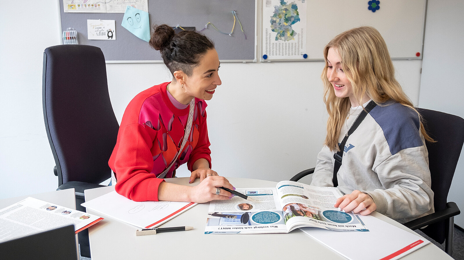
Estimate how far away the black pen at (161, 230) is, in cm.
76.8
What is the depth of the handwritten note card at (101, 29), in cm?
193.3
